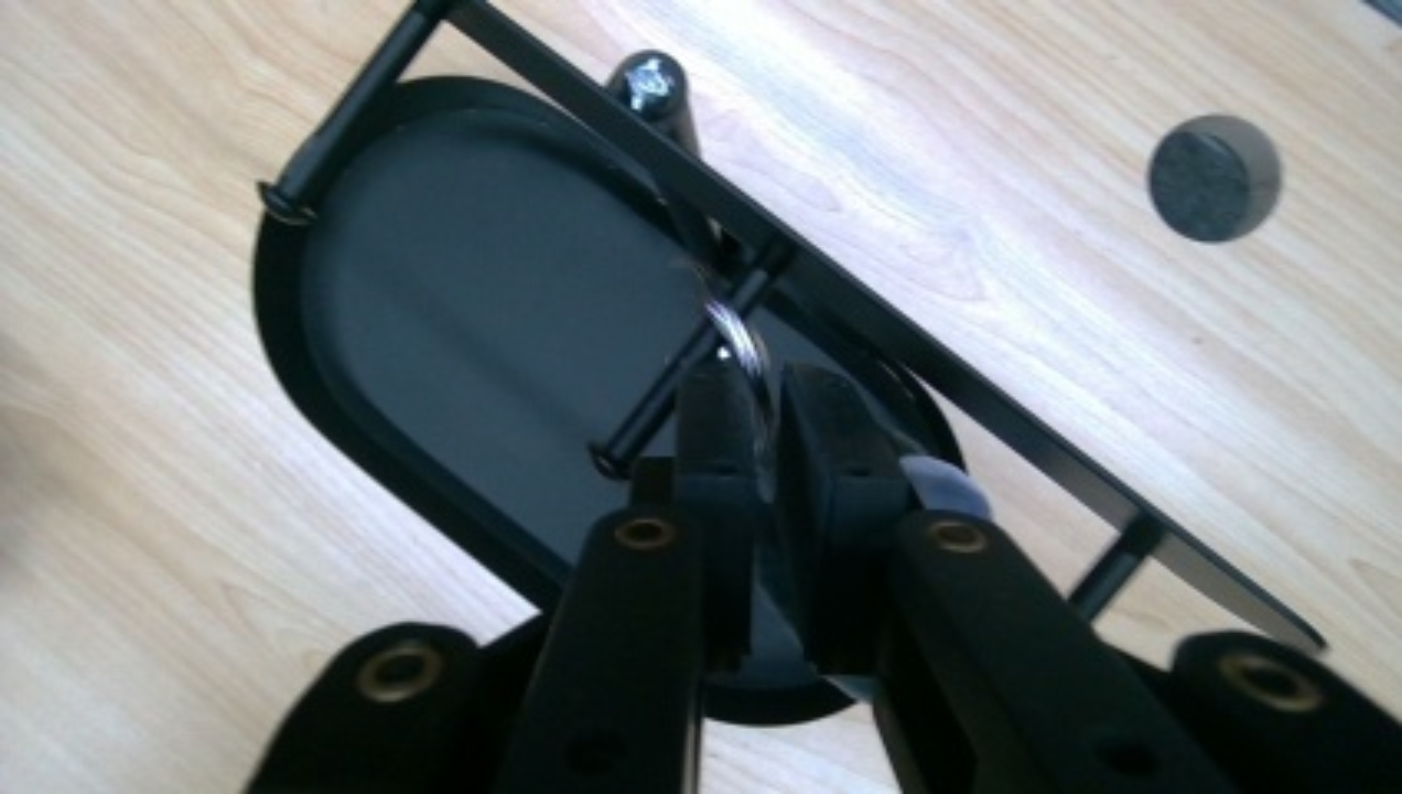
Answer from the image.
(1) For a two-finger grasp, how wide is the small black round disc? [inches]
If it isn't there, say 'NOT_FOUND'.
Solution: 2.0 in
